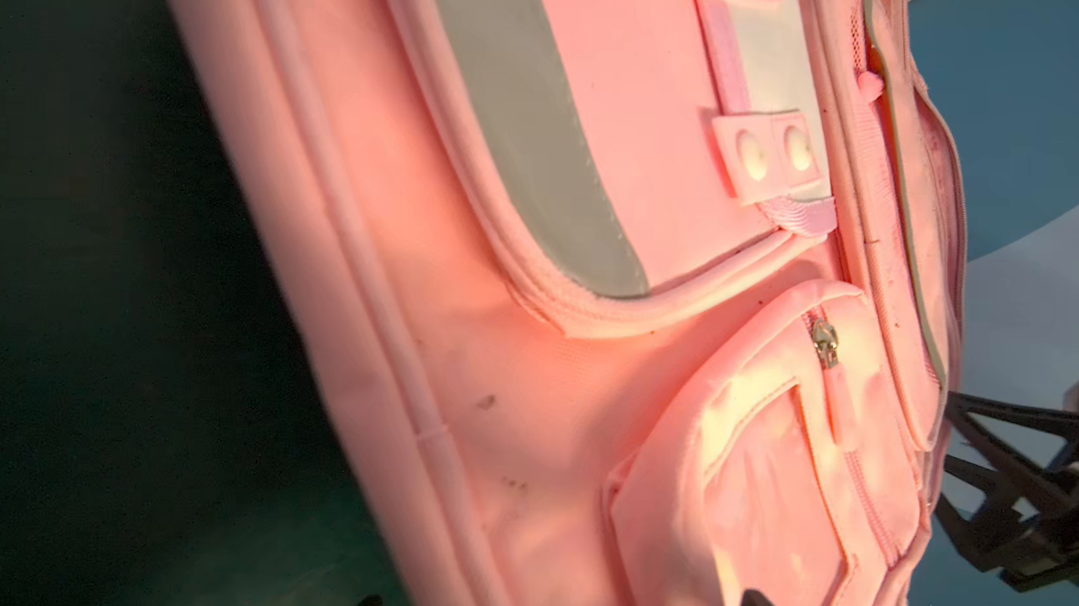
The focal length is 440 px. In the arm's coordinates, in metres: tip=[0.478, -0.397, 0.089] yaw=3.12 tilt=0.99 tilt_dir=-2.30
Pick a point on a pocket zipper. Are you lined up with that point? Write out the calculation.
Pocket zipper: pixel (825, 340)
Where the gripper would land if it went straight down: (565, 576)
Error right in the image ≈ 0.108 m
Error up in the image ≈ 0.059 m
Image right, in the arm's axes = (cos(yaw), sin(yaw)) = (cos(3.12), sin(3.12)) = (-1.000, 0.022)
Image up, in the arm's axes = (-sin(yaw), cos(yaw)) = (-0.022, -1.000)
Move = error right · image right + error up · image up = 0.108 · (-1.000, 0.022) + 0.059 · (-0.022, -1.000) = (-0.109, -0.057) m
Target = tip + move = (0.478, -0.397) + (-0.109, -0.057) = (0.369, -0.454) m
Length of the move = √((-0.109)² + (-0.057)²) = 0.123 m
Lined up (within 0.02 m)? 0.123 ≥ 0.02, so no
